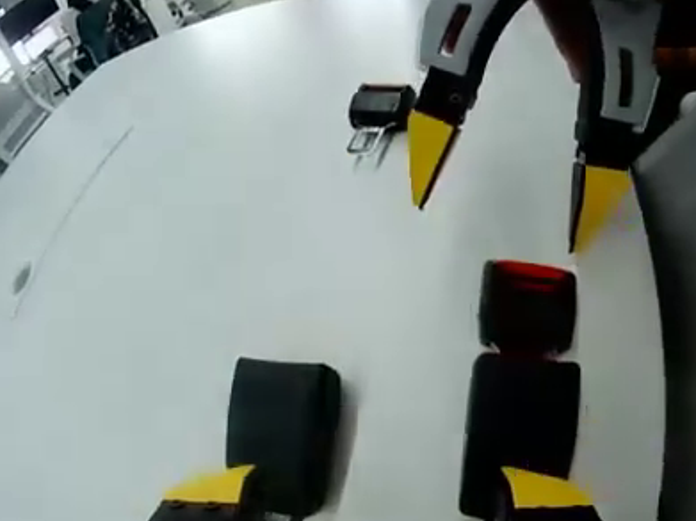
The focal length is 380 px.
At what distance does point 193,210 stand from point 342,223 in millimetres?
131

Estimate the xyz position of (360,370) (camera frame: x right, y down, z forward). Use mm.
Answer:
(6, 57, 190)

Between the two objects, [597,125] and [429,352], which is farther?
[429,352]

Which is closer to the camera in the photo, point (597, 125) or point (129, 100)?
point (597, 125)

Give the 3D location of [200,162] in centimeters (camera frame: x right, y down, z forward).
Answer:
(-13.8, -9.2, 32.4)

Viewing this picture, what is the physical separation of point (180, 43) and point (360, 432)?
742 mm

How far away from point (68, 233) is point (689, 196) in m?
0.56

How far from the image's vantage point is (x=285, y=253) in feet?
0.80

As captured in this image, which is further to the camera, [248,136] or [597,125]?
[248,136]

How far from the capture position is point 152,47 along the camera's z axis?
0.65 metres

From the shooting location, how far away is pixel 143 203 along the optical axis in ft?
1.03

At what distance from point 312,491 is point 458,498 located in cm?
6.8

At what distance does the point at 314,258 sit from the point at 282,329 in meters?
0.05

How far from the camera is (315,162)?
0.935 feet

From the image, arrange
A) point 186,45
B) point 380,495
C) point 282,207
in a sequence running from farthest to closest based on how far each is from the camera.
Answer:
1. point 186,45
2. point 282,207
3. point 380,495

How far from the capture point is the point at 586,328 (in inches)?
6.85

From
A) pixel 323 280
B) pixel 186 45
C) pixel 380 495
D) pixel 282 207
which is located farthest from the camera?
pixel 186 45

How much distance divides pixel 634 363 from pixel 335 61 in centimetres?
39.7

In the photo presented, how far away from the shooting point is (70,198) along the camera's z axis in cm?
36.9

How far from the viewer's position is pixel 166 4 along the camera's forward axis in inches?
102.34

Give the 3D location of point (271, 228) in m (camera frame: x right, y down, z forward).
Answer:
(-0.053, -0.022, 0.257)

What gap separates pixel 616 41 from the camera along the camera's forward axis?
0.356ft

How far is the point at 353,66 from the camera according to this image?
14.37 inches
